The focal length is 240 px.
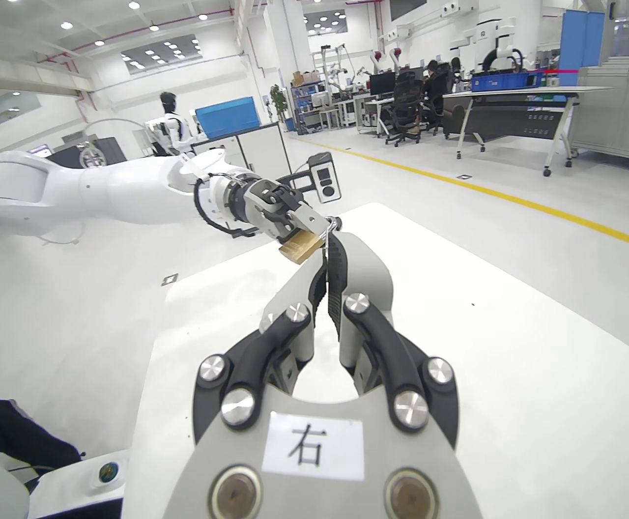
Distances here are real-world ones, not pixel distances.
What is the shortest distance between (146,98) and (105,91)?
0.894m

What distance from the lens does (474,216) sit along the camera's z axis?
5.975 ft

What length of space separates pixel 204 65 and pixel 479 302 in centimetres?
761.8

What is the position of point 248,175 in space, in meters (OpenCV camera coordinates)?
(-0.104, -0.100, 0.322)

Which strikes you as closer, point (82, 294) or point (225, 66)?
point (82, 294)

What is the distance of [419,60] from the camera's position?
236.33 inches

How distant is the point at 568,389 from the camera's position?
22.3 centimetres

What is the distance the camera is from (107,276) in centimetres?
212.7

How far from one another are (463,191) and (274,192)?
2.405 m

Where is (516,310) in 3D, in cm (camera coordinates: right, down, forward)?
(26.0, 8.7, 31.1)

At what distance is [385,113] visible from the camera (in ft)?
14.556

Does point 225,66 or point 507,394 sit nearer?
point 507,394

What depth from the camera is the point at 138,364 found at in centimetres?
123.0

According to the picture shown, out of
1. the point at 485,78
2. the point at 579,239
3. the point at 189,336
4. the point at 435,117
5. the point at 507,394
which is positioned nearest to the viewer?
the point at 507,394

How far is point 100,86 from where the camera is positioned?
482.9 cm

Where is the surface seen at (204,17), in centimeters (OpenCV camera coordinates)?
(-292.8, -550.4, 510.4)

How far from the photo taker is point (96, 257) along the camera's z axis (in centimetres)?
258.3

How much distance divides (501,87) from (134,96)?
7.255 meters

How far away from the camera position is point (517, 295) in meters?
0.330

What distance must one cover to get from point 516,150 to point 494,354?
3.503 m

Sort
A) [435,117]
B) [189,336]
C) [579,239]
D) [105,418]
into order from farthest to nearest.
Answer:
[435,117] → [579,239] → [105,418] → [189,336]

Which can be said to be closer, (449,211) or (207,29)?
(449,211)

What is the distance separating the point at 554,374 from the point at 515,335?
0.055 metres
